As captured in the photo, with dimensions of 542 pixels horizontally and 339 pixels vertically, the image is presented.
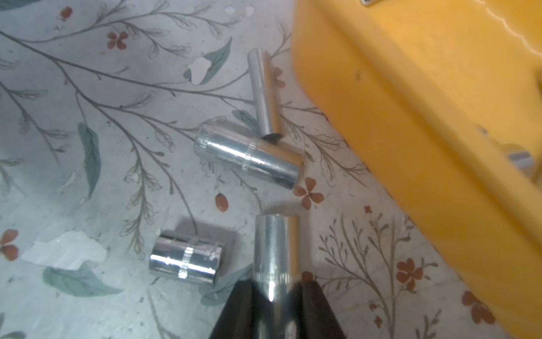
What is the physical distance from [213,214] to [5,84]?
0.123 m

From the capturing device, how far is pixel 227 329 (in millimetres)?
70

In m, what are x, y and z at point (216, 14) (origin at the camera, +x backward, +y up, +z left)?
(-0.142, 0.089, 0.034)

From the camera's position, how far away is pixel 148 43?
0.132 m

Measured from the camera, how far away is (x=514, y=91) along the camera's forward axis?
14.0cm

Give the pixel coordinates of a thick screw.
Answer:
[248,155]

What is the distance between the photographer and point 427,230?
0.109 meters

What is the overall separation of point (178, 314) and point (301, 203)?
0.070m

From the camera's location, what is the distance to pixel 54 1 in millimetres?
134

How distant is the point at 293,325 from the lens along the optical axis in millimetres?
88

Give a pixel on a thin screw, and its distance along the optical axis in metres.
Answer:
(264, 94), 0.119 metres

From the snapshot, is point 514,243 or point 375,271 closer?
point 514,243

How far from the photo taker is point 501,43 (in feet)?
0.484

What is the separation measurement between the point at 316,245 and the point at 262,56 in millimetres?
96

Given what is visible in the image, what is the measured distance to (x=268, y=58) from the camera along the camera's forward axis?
12.7cm

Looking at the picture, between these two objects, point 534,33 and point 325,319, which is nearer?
point 325,319

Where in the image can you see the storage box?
(415, 146)

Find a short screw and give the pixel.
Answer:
(185,259)

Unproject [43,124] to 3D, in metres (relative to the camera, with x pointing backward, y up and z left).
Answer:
(-0.116, 0.021, 0.112)

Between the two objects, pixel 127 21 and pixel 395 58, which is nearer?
pixel 395 58

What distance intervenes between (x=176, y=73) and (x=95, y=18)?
0.057 meters

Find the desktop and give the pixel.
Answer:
[53,174]
